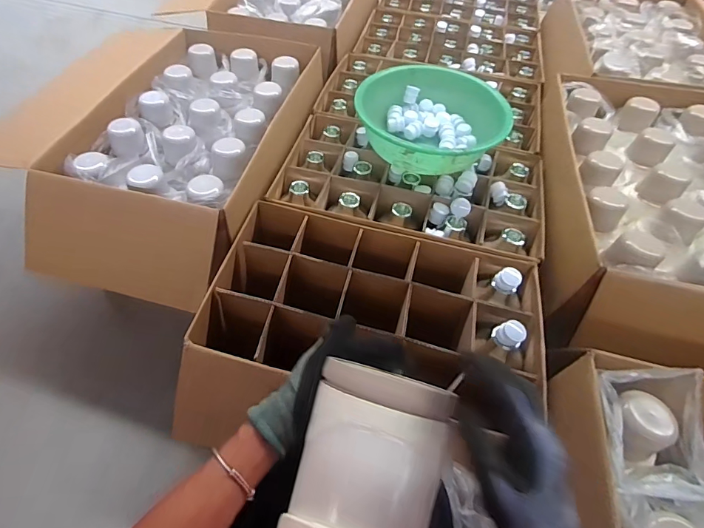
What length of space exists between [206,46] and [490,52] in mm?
930

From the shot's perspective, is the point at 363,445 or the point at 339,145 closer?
the point at 363,445

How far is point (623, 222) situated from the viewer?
1.056 m

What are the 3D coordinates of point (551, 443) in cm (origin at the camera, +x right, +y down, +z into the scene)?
(14.2, 13.0, 31.9)

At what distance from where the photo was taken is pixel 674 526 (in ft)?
1.777

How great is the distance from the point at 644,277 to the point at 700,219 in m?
0.248

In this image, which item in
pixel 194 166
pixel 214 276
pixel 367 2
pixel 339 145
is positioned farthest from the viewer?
pixel 367 2

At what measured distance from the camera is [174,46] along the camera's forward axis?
122.1 cm

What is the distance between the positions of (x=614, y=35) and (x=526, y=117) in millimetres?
511

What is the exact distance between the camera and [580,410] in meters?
0.640

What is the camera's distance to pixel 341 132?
1100 millimetres

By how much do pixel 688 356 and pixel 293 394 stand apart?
758 millimetres

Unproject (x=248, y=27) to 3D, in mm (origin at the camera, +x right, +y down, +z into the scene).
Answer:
(-348, -787, 1356)

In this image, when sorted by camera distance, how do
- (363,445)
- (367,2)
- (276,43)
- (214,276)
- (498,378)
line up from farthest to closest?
(367,2) > (276,43) > (214,276) > (363,445) > (498,378)

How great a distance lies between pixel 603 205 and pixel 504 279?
31.4cm

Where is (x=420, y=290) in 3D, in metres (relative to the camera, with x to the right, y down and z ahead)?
(0.123, 0.051, 0.798)

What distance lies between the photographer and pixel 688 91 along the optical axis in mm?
1199

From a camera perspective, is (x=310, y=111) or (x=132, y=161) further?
(x=310, y=111)

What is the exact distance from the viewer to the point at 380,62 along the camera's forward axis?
1.355m

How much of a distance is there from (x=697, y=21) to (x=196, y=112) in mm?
1691

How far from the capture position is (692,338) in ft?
2.646

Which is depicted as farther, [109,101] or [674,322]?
[109,101]

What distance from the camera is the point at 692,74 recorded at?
132.7 centimetres
